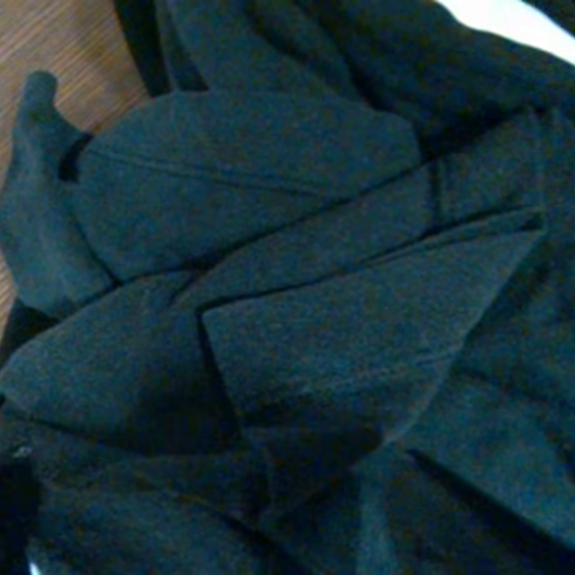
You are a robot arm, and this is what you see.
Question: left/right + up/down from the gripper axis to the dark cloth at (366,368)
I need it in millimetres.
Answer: 34 millimeters right, then 8 millimeters up

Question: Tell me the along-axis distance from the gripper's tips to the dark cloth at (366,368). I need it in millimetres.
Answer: 24 millimeters

